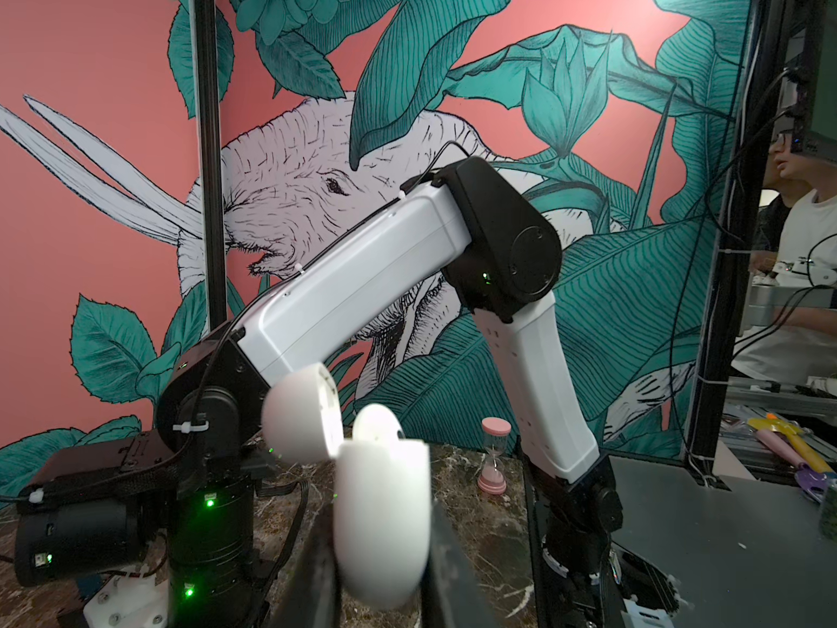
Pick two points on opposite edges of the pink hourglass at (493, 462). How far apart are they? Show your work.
Physical size ≈ 11.3 cm
Edge pixels: (491, 493), (496, 417)
Apparent size = √((496 − 491)² + (493 − 417)²) = 76 px
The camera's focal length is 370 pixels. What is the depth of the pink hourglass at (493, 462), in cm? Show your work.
Distance = focal length × physical size ÷ apparent size = 370 × 11.3 ÷ 76 = 55.0 cm
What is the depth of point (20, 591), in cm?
39.3
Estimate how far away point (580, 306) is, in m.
0.678
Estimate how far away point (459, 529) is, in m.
0.496
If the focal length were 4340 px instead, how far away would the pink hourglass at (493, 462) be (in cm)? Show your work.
Distance = focal length × physical size ÷ apparent size = 4340 × 11.3 ÷ 76 = 645.3 cm
